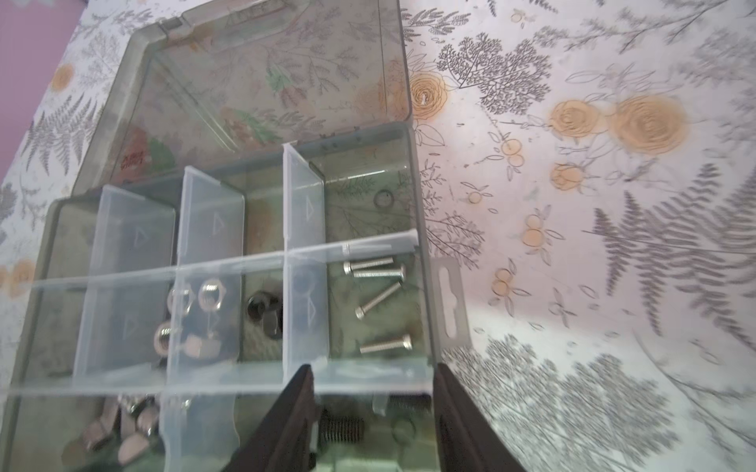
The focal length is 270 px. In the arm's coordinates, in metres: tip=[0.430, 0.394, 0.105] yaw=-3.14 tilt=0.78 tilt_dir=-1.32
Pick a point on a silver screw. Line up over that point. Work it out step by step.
Silver screw: pixel (360, 310)
Going straight down, the gripper lands at: (405, 352)
Offset right in the picture ≈ -0.031 m
Offset up in the picture ≈ 0.025 m
Picture right, in the arm's axes = (cos(yaw), sin(yaw)) = (cos(-3.14), sin(-3.14)) = (-1.000, -0.002)
Picture up, in the arm's axes = (-sin(yaw), cos(yaw)) = (0.002, -1.000)
Move = offset right * picture right + offset up * picture up = -0.031 * (-1.000, -0.002) + 0.025 * (0.002, -1.000) = (0.031, -0.025) m
Goal = tip + move = (0.430, 0.394) + (0.031, -0.025) = (0.461, 0.369) m
Distance to move = sqrt(0.031^2 + (-0.025)^2) = 0.040 m
Lined up to begin with (within 0.02 m)? 0.040 >= 0.02, so no
